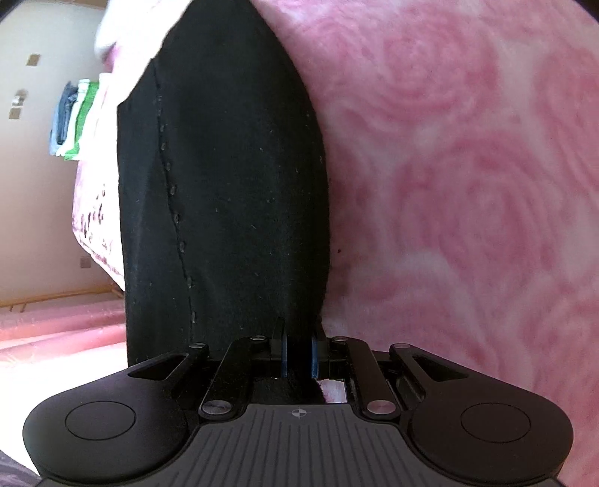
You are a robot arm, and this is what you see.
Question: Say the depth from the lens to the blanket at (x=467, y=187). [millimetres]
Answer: ~163mm.

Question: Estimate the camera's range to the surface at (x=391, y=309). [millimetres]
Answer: ~201mm.

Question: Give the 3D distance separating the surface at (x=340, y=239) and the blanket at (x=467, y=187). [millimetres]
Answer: ~108mm.

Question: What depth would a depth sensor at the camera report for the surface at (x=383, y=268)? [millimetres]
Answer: ~204mm.

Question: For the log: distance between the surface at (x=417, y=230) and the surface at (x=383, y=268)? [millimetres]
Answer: ~39mm.

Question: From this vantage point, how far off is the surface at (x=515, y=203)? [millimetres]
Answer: ~144mm.

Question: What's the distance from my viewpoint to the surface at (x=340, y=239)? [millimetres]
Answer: ~224mm.

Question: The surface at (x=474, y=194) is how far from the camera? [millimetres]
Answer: ~161mm.

